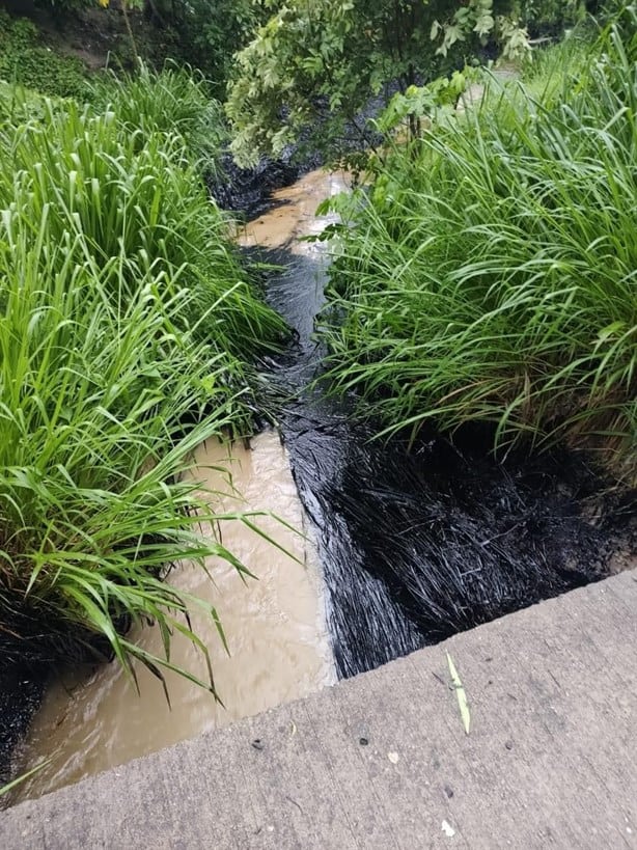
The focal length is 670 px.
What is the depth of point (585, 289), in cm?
143.1
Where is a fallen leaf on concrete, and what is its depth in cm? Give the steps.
Pixel: (460, 694)
Edges: (448, 653), (468, 734)
Span in the image = sqrt((468 - 448)**2 + (734 - 653)**2) = 83 px
Real span ~ 14.0 cm
Depth = focal length * real span / span in the image = 670 * 14.0 / 83 = 113.0 cm
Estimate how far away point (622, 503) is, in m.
1.550
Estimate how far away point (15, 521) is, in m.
1.210
